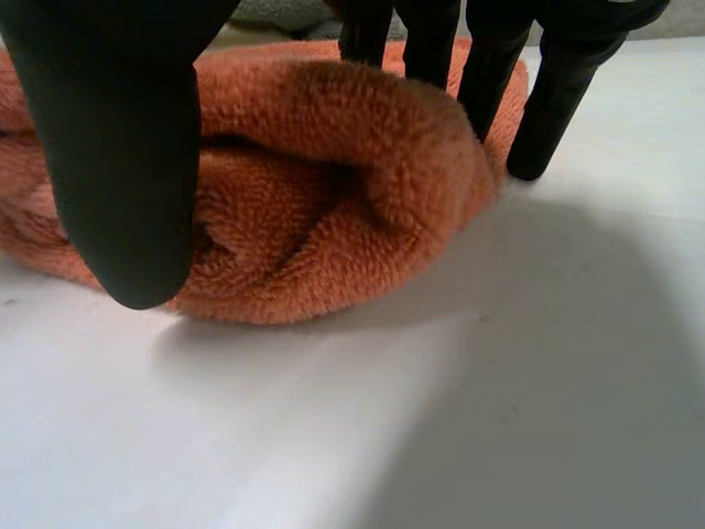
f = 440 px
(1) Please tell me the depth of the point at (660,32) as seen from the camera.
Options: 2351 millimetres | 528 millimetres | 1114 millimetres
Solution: 528 millimetres
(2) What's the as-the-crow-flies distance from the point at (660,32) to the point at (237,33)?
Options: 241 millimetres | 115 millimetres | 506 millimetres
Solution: 506 millimetres
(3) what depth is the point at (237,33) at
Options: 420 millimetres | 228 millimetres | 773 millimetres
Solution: 420 millimetres
